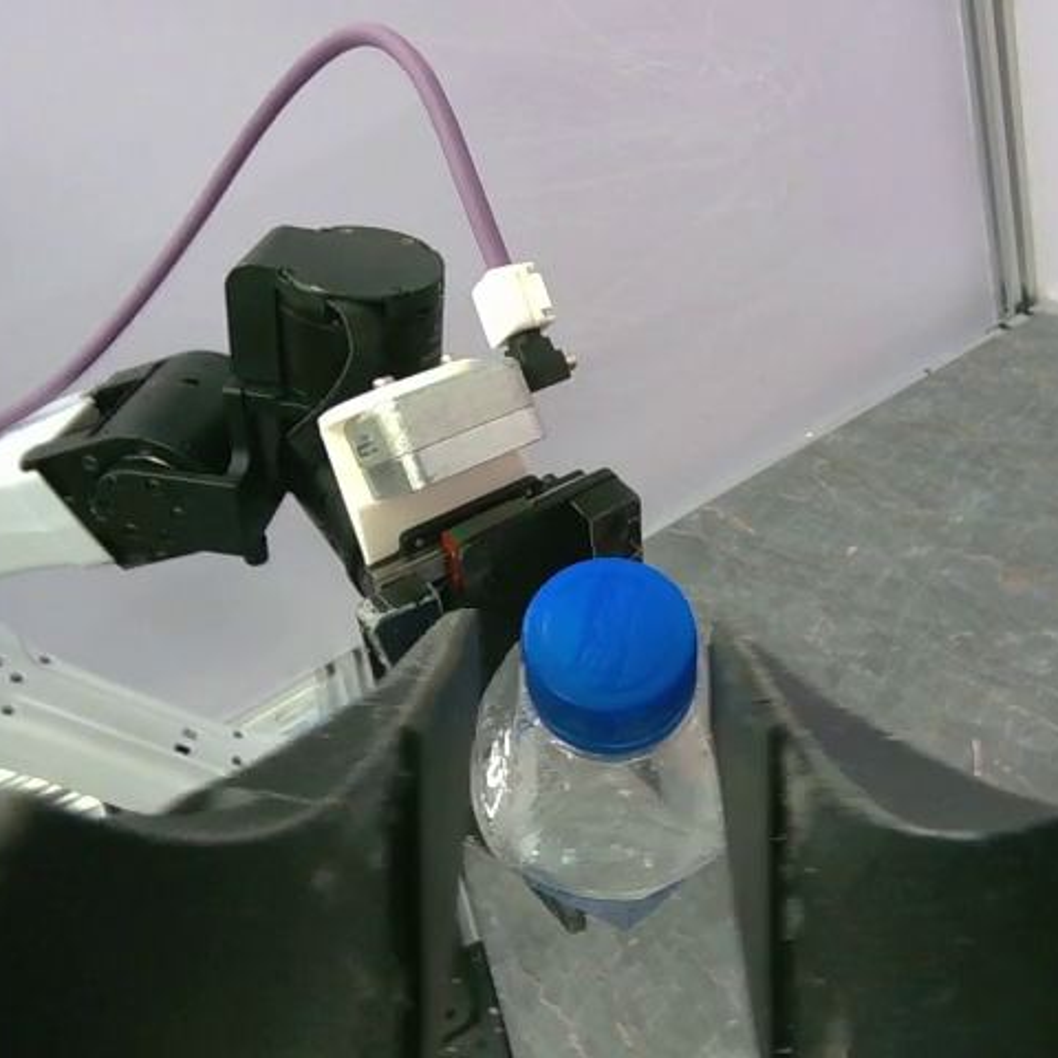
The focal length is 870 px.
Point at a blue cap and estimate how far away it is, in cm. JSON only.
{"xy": [607, 627], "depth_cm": 14.1}
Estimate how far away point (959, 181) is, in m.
0.825
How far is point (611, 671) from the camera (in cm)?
13.8
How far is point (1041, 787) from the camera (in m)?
0.492
